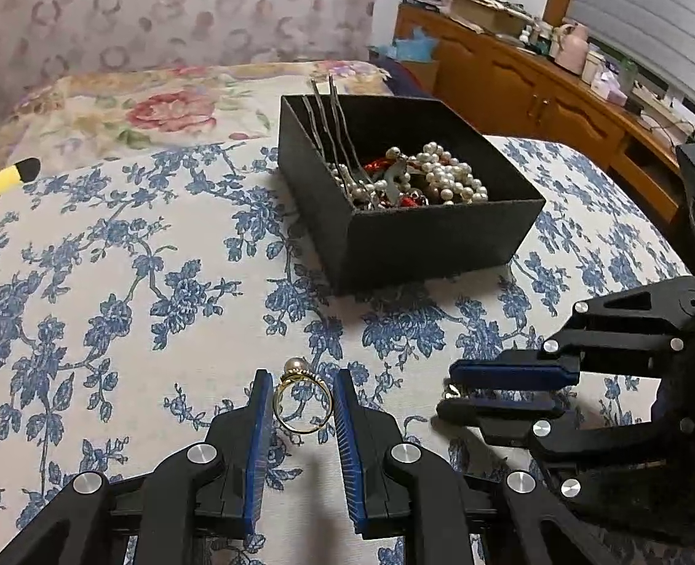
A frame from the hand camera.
In this image, is the spot at (x=325, y=517) over 70 mm away from the camera? True or false?
Answer: true
How far is the spot at (x=281, y=307) from where the picture was taken in millimeters?
Answer: 188
In three-dimensional space, how far apart are the spot at (x=399, y=326) and the spot at (x=566, y=477) in millimeters?
Answer: 113
What's the camera's distance to the spot at (x=399, y=326) in millimeters?
Answer: 194
Looking at this photo, is the spot at (x=566, y=477) or the spot at (x=119, y=508) farther from where the picture was taken?
Answer: spot at (x=566, y=477)
